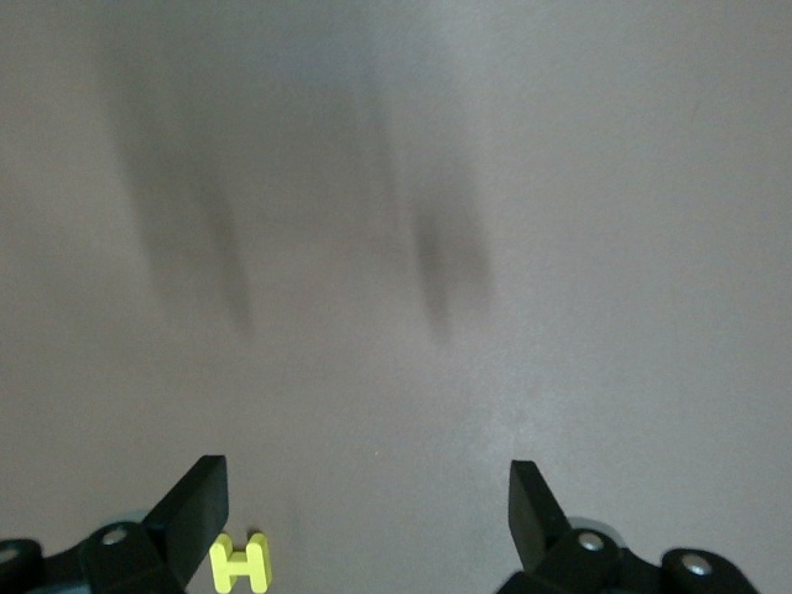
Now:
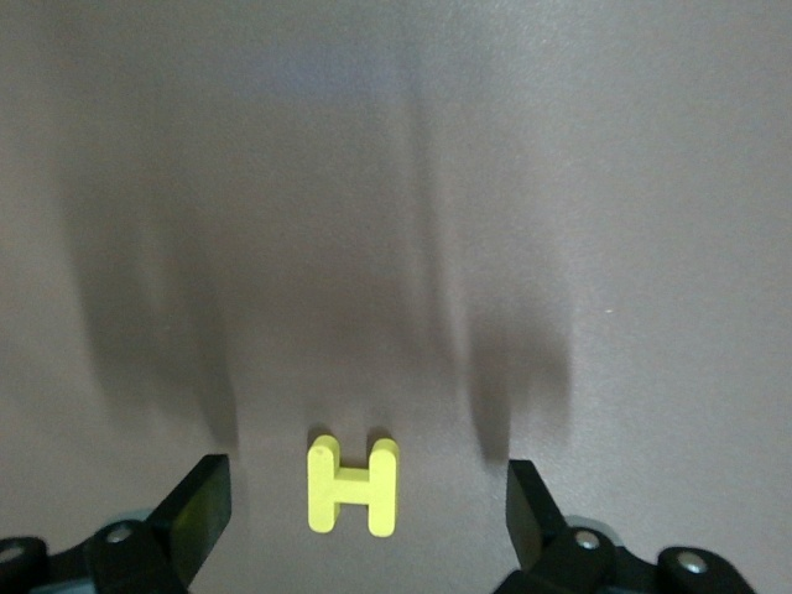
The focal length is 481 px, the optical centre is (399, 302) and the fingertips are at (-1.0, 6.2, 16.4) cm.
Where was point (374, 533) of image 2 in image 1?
[255, 591]
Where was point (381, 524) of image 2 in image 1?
[259, 585]
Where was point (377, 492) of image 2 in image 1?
[253, 567]
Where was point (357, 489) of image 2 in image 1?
[241, 566]
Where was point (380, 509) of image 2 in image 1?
[257, 577]
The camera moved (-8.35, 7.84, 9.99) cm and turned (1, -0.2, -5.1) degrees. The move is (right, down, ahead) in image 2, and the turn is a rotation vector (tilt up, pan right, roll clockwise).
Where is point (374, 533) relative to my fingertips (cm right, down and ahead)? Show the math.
Match in image 1: (255, 591)
Lens distortion: small
Without the rotation = (255, 591) rotated by (-1, 0.2, 5.1) degrees = (230, 588)
Shift in x = 230 - 374 = -144 px
Pixels from centre = 230 - 399 = -169 px
Depth = (focal length * move right - pixels from centre * move ahead) / shift = (481 * (-8.35) - (-169) * 9.99) / (-144) = (-4016.35 - (-1688.31)) / (-144) = -2328.04 / (-144) = 16.2 cm
Right of the camera = (x - centre x) * depth / focal length = (374 - 399) * 16.2 / 481 = -0.8 cm
Down from the camera = (y - centre y) * depth / focal length = (533 - 302) * 16.2 / 481 = 7.8 cm
From the fingertips = (right, down, depth) - fingertips = (-0.8, 7.8, 16.2) - (-1.0, 6.2, 16.4) = (0.2, 1.6, -0.2) cm
Would closing now pinch that exact spot? maybe
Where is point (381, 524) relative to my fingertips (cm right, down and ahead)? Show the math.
Match in image 1: (259, 585)
Lens distortion: small
Without the rotation = (259, 585) rotated by (-1, 0.2, 5.1) degrees = (234, 582)
Shift in x = 234 - 381 = -147 px
Pixels from centre = 234 - 399 = -165 px
Depth = (focal length * move right - pixels from centre * move ahead) / shift = (481 * (-8.35) - (-165) * 9.99) / (-147) = (-4016.35 - (-1648.35)) / (-147) = -2368 / (-147) = 16.1 cm
Right of the camera = (x - centre x) * depth / focal length = (381 - 399) * 16.1 / 481 = -0.6 cm
Down from the camera = (y - centre y) * depth / focal length = (524 - 302) * 16.1 / 481 = 7.4 cm
From the fingertips = (right, down, depth) - fingertips = (-0.6, 7.4, 16.1) - (-1.0, 6.2, 16.4) = (0.4, 1.2, -0.3) cm
Would closing now pinch that exact spot? maybe
